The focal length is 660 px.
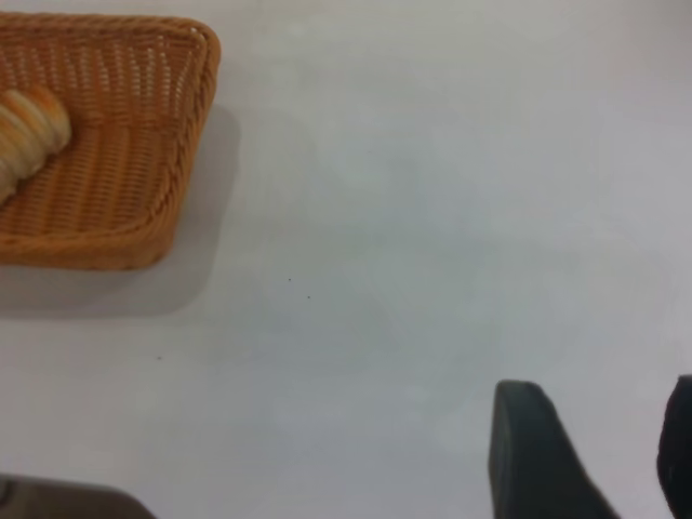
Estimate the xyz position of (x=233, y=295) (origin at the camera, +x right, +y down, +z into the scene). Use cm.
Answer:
(-7.7, 2.2, 47.0)

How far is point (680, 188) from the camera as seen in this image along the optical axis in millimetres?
530

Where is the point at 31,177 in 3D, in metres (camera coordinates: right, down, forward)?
(-0.233, -0.066, 0.503)

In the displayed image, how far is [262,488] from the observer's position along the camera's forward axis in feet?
1.320

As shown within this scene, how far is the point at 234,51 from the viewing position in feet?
1.963

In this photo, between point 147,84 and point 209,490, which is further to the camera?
point 147,84

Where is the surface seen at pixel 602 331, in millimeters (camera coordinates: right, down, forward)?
(183, 46, 462)

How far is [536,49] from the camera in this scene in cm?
60.9

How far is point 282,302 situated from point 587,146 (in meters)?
0.288

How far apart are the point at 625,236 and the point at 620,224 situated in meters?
0.011

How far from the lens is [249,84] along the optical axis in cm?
57.7

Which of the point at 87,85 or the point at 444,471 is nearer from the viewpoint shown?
the point at 444,471

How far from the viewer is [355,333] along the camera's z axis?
0.457 meters

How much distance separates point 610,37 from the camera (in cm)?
61.9

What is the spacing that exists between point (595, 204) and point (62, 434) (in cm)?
41.7

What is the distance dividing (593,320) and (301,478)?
0.755ft

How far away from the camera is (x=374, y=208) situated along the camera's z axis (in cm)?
51.3

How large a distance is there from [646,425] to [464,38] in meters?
0.374

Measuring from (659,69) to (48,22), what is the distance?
0.514 m

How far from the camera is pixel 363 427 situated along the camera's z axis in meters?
0.423

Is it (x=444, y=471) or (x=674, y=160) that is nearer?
(x=444, y=471)
